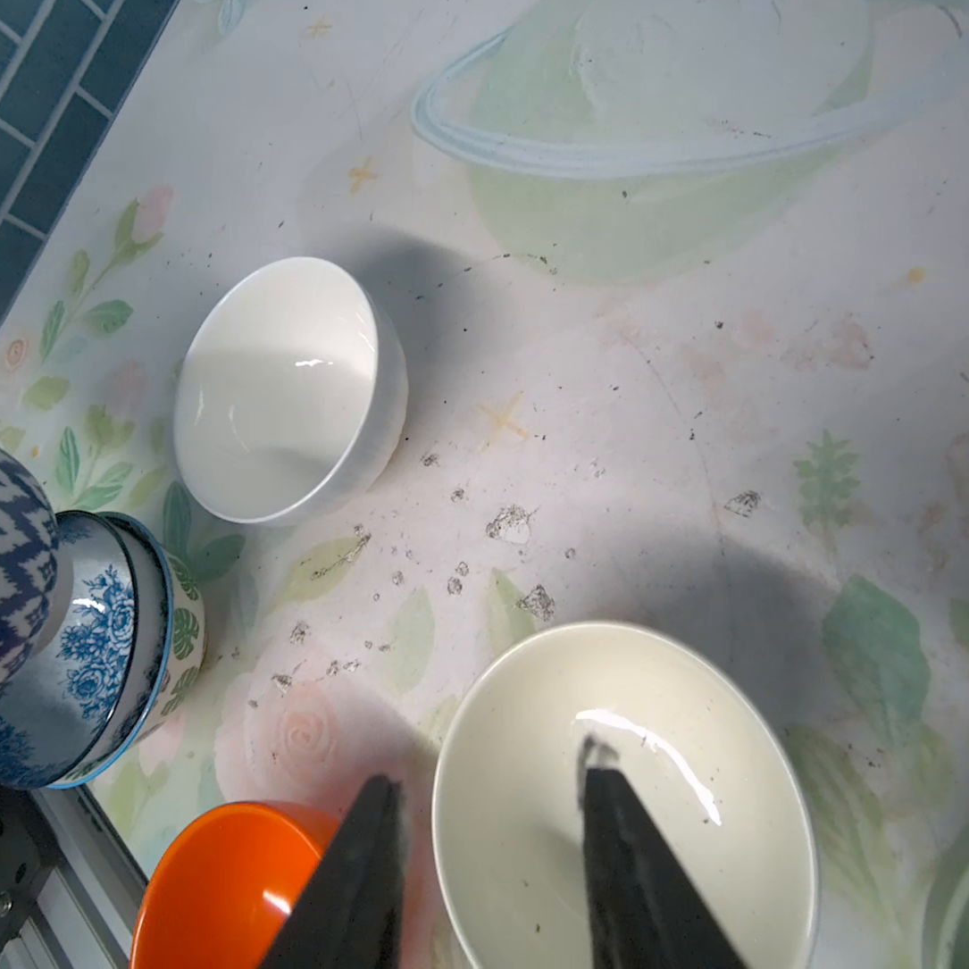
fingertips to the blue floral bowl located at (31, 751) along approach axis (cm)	13
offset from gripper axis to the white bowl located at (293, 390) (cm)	left by 10, down by 3
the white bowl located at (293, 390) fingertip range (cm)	26
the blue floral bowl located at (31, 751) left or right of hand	left
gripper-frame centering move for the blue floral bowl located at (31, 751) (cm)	left by 21, down by 16
